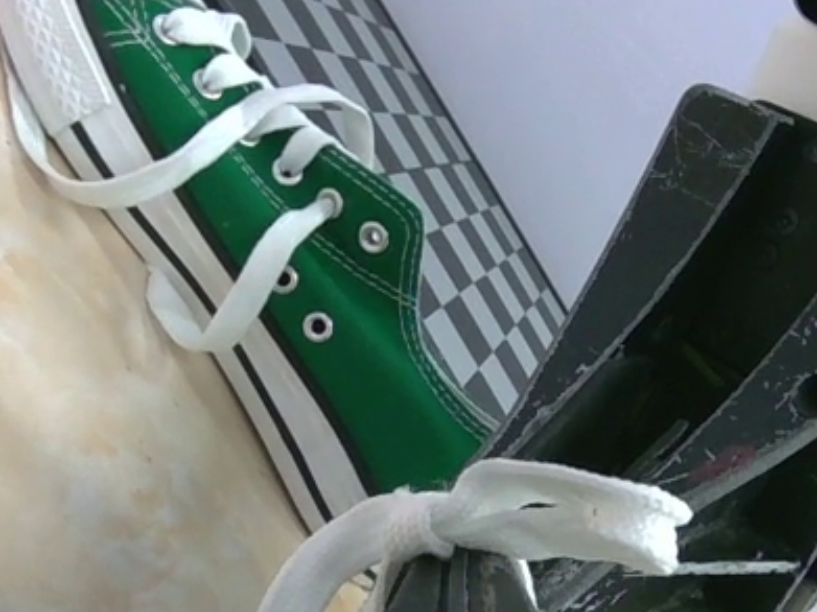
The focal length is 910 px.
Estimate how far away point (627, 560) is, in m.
0.135
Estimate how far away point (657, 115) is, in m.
0.664
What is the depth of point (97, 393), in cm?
23.8
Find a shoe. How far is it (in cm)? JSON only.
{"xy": [274, 232], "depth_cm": 26.3}
